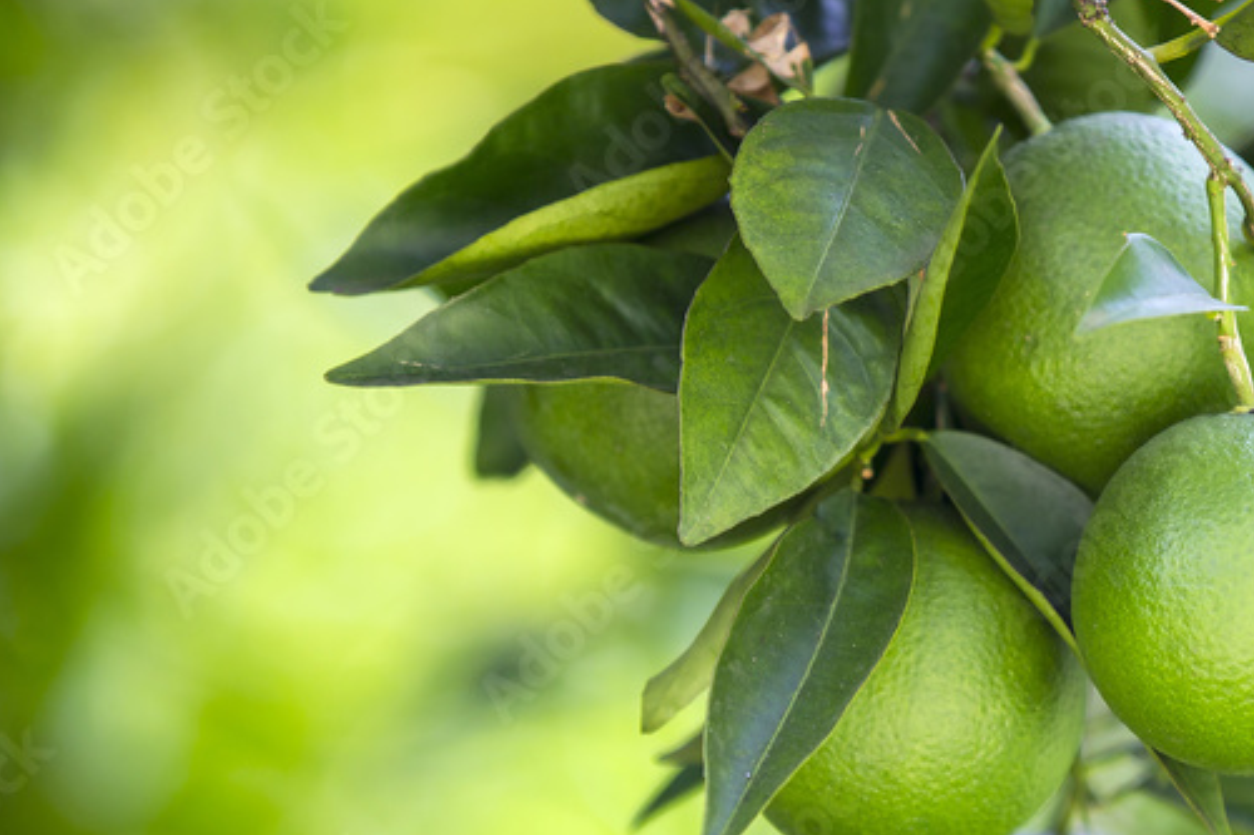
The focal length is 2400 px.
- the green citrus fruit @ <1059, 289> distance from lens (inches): 16.7
